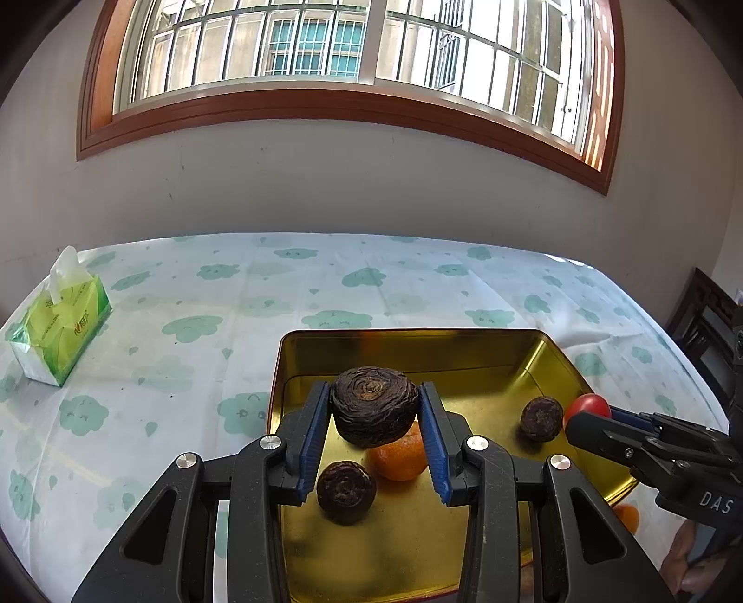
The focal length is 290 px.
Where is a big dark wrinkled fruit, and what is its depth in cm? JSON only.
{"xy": [374, 407], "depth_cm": 10.6}
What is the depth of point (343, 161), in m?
0.53
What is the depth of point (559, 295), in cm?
43.5
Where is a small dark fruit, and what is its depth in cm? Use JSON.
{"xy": [346, 492], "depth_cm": 13.4}
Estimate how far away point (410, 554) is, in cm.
12.2
